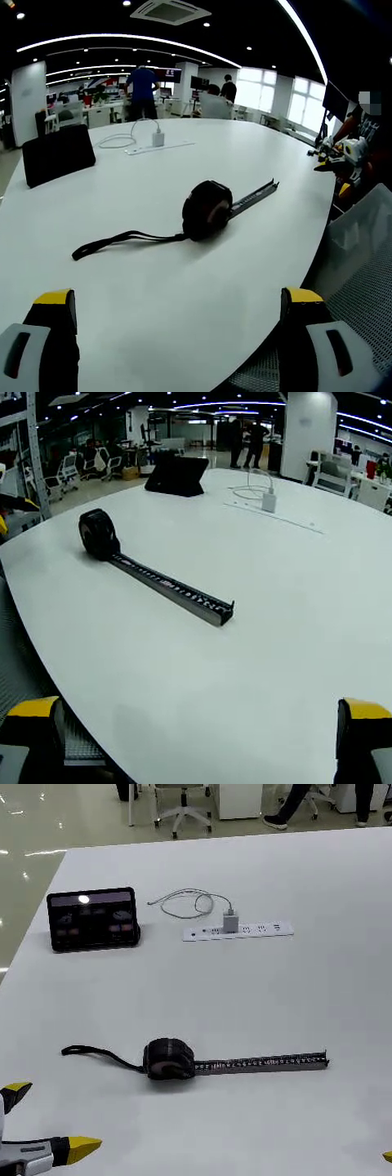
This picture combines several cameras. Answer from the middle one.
camera depth of the tape measure seen at (98,533) (m): 0.4
depth at the point at (25,608) (m): 0.3
deeper of the point at (54,494) and the point at (191,553): point at (54,494)
closer to viewer the point at (224,402) vs the point at (245,775): point at (245,775)
direct distance the tape measure seen at (98,533)–the point at (58,470) (m): 5.0
